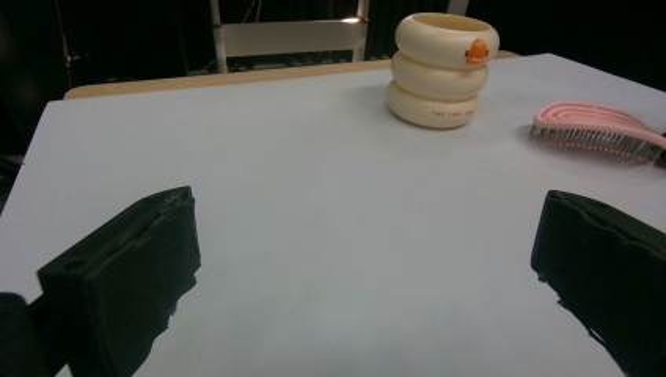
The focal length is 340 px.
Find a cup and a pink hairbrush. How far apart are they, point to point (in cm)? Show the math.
Cup: at (446, 43), depth ≈ 31.4 cm
Pink hairbrush: at (586, 126), depth ≈ 33.4 cm
Difference in the image plane ≈ 16.3 cm
Depth difference = 33.4 − 31.4 = 2.0 cm
Distance = √(difference in the image plane² + depth difference²) = √(16.3² + 2.0²) = 16.4 cm
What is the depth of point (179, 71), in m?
1.575
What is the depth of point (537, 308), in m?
0.199
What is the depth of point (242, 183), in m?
0.274
